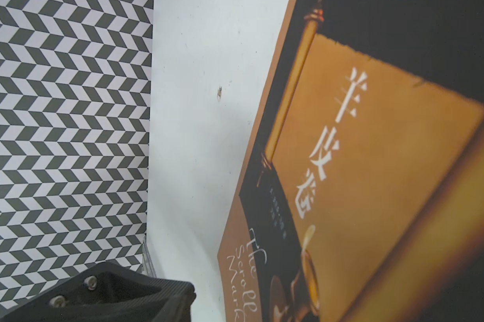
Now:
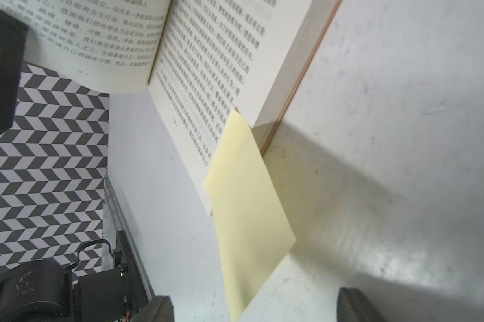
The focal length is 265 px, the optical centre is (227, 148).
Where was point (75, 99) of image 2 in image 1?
[116, 174]
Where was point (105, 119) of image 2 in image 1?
[144, 189]
